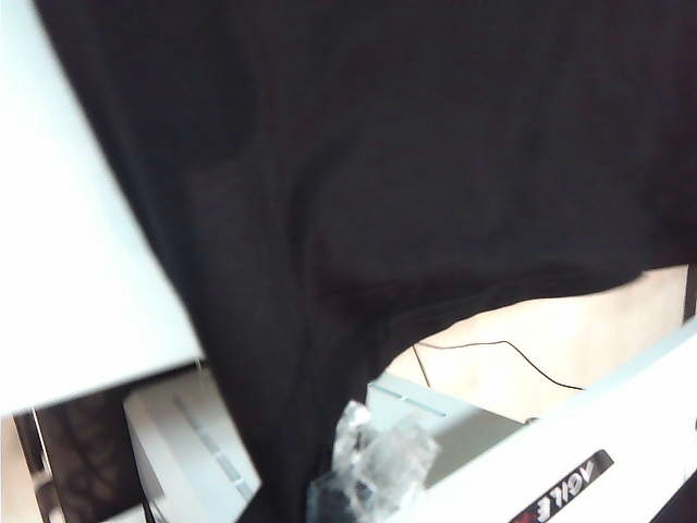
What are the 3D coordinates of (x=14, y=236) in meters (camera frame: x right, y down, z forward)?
(-0.086, -0.006, 0.124)

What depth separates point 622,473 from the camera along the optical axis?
0.389m

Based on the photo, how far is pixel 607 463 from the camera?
374 mm

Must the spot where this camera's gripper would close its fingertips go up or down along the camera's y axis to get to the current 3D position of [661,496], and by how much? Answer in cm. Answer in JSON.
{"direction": "down", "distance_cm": 17.2}

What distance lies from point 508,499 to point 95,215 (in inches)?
11.03

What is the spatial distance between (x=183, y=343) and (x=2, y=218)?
0.197 ft

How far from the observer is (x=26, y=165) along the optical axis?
0.402 feet

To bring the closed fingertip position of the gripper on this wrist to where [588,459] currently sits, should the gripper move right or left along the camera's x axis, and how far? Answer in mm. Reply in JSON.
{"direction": "right", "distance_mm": 174}

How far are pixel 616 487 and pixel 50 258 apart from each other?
1.376 feet

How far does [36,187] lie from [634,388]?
1.340ft

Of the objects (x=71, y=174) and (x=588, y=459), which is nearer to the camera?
(x=71, y=174)

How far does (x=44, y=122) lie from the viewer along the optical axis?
124mm

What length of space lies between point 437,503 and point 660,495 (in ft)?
0.963

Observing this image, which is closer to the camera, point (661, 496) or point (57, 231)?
point (57, 231)

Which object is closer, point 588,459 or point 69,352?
point 69,352

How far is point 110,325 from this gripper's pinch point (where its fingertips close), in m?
0.080

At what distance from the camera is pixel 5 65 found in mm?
116

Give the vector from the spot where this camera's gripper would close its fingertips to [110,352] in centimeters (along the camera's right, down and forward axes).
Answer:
(-6.2, -1.2, 4.9)

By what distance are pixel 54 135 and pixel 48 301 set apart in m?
0.043

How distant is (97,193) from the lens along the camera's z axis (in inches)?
5.27

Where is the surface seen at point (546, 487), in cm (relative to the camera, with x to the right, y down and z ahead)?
(12.3, 14.7, 32.6)

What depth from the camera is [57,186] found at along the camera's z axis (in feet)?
0.419

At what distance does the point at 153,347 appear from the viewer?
0.151 m

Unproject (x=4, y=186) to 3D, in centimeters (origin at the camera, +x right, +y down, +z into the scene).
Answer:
(-8.6, -1.8, 12.1)

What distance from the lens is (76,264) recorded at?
13.4cm
